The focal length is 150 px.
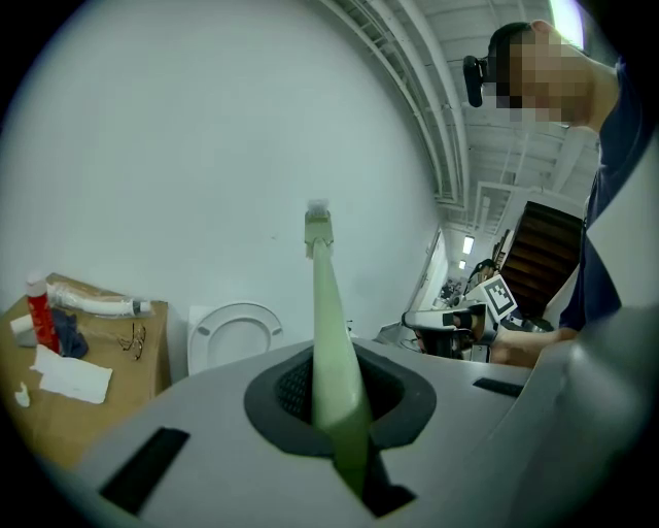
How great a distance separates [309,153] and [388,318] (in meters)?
2.198

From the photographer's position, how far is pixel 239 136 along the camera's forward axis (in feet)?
1.484

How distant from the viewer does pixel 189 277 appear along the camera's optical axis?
1.621ft

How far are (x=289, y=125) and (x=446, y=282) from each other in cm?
575.9

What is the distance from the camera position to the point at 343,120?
27.96 inches

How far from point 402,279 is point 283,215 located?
1836 millimetres

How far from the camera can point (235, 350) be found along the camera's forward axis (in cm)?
47.4

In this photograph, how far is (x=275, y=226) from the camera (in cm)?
68.6

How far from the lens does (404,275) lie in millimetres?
2005

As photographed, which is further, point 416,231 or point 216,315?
point 416,231

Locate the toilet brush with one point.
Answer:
[330,330]

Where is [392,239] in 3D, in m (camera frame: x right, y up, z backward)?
(0.632, 0.231, -1.492)

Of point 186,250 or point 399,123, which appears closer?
point 186,250

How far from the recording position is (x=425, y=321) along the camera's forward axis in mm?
213

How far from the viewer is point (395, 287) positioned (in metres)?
1.919

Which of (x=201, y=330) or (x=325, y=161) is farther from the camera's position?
(x=325, y=161)

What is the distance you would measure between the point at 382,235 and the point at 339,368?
1379 mm

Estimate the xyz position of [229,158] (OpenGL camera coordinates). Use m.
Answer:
(-0.379, 0.394, -0.463)
